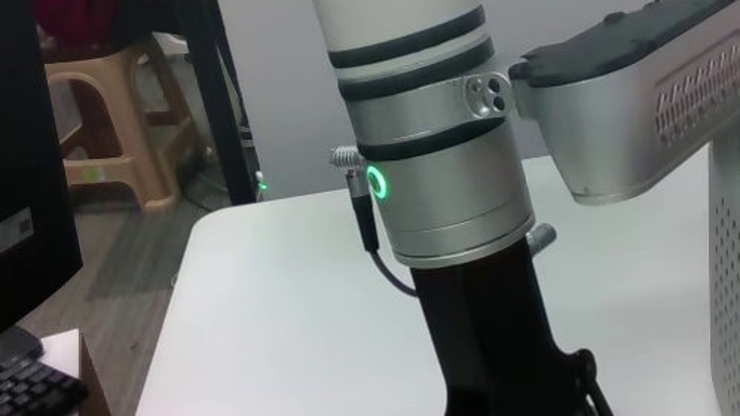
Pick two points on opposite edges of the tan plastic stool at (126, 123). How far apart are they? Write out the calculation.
Real span: about 42.2 cm
Opposite edges: (112, 50), (144, 210)
Span in the image = sqrt((144 - 112)^2 + (210 - 50)^2) = 163 px
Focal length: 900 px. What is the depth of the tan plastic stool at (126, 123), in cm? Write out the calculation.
Distance from the camera = focal length * real span / span in the image = 900 * 42.2 / 163 = 233.0 cm
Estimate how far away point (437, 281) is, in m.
0.325
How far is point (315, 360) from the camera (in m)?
0.550
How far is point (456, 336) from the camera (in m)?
0.332
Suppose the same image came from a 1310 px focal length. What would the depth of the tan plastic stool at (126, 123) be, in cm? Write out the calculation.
Distance from the camera = focal length * real span / span in the image = 1310 * 42.2 / 163 = 339.2 cm
